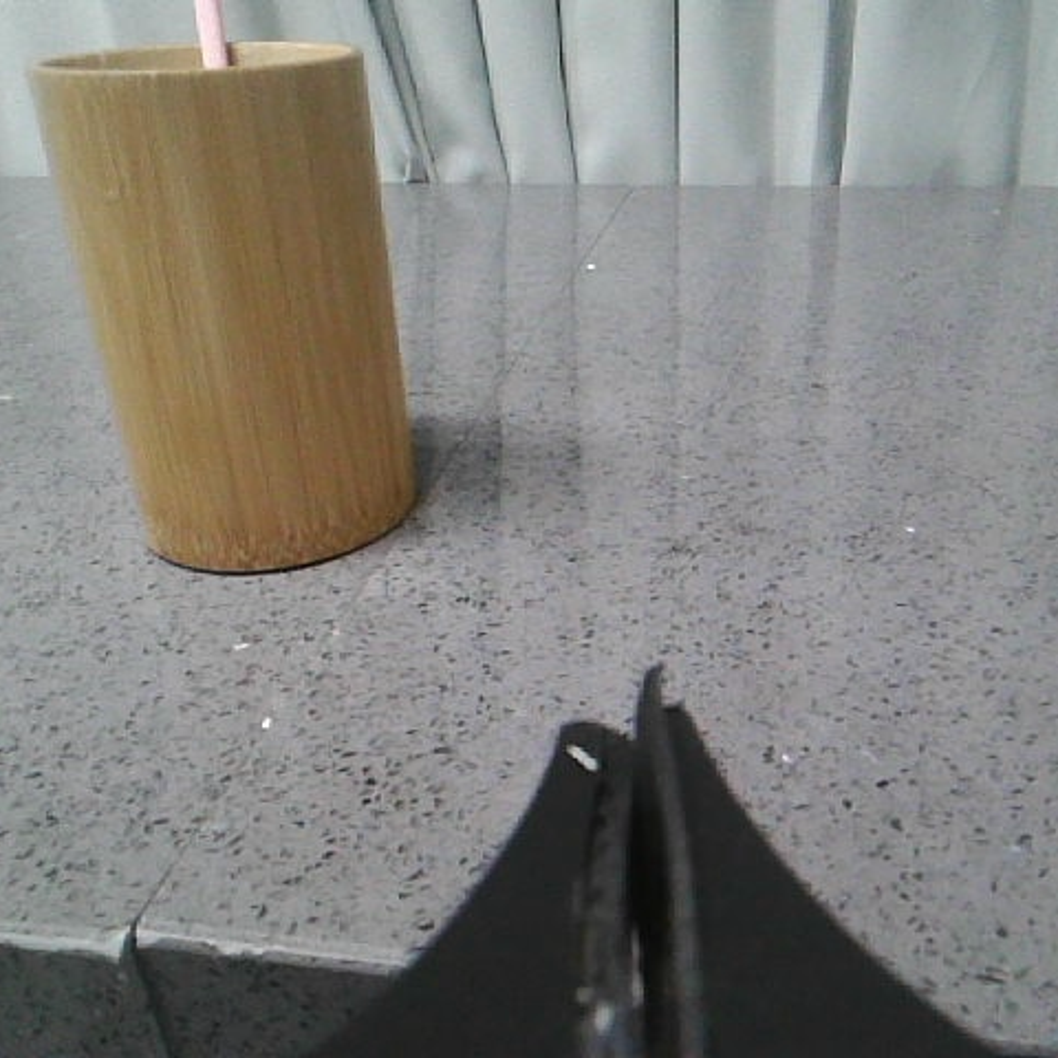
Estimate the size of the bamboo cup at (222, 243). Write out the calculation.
Actual size ≈ 15.0 cm
Endpoints: (192, 46), (273, 567)
Apparent size = √((273 - 192)² + (567 - 46)²) = 527 px
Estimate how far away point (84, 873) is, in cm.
20.7
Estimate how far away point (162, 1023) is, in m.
0.20
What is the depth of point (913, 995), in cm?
6.7
